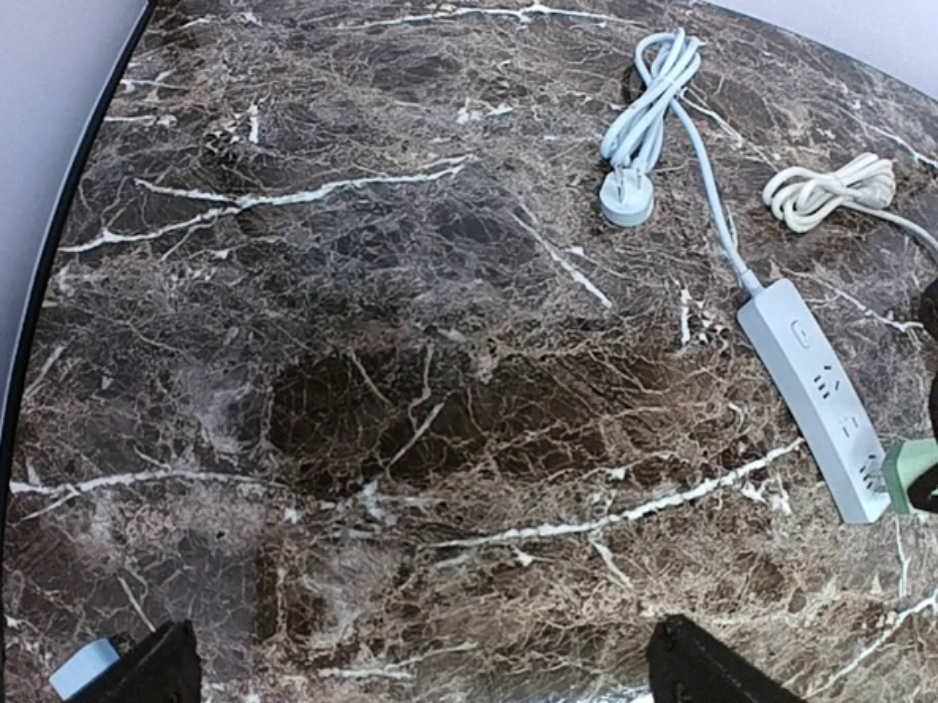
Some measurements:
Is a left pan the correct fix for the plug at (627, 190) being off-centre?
no
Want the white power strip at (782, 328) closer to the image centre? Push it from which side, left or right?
right
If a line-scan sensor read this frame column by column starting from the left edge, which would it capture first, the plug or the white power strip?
the plug
